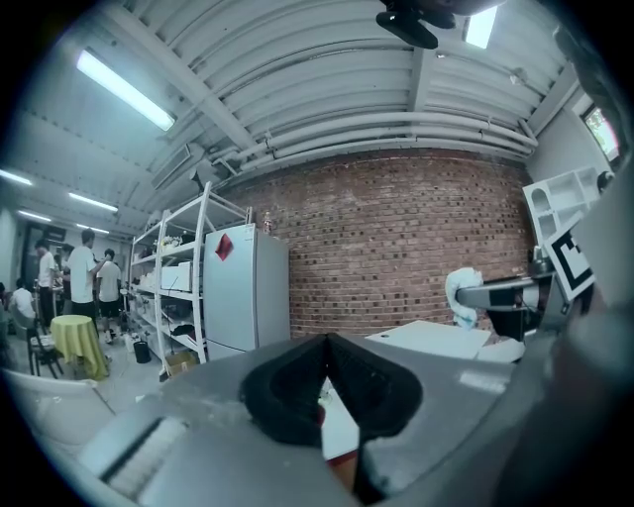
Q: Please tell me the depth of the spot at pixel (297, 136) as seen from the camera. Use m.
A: roughly 1.23 metres
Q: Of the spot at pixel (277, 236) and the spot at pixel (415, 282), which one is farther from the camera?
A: the spot at pixel (277, 236)
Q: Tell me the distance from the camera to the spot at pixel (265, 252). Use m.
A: roughly 1.05 metres
